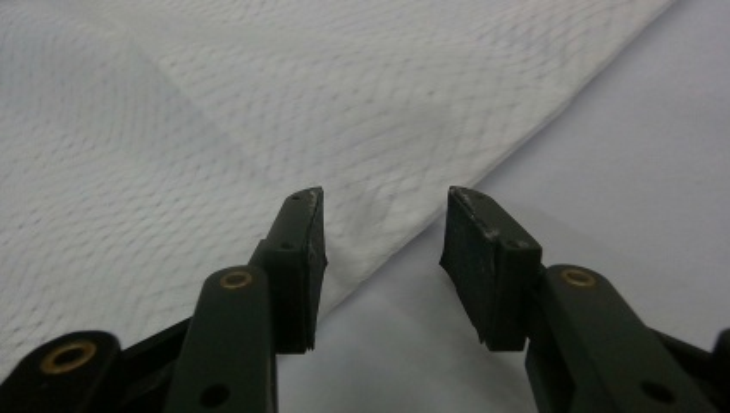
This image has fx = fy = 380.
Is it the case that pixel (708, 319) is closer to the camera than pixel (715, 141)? yes
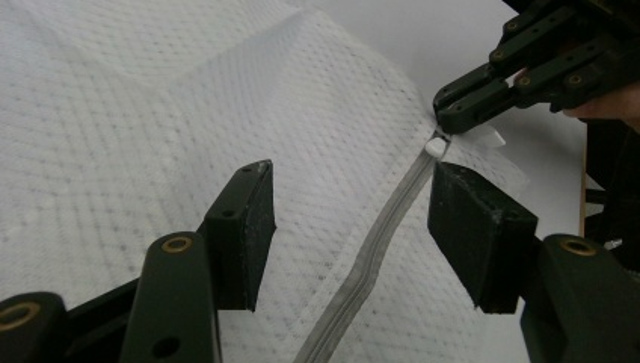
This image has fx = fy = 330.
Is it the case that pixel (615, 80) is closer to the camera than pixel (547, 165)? yes
